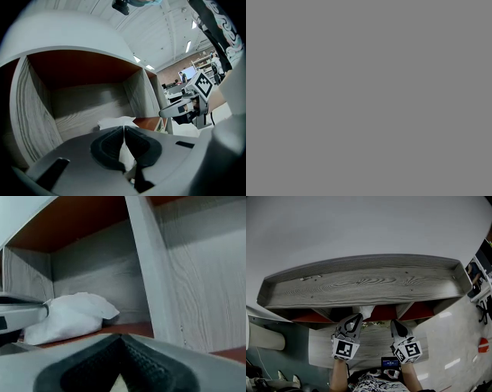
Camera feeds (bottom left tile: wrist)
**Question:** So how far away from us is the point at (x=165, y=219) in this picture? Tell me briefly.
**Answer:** Approximately 20.3cm.

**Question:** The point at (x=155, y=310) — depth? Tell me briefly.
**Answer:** 10.2cm.

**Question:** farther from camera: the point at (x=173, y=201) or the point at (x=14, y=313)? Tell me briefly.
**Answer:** My answer is the point at (x=173, y=201).

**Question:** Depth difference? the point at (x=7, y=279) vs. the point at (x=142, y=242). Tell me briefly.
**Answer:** Just about 13.9cm.

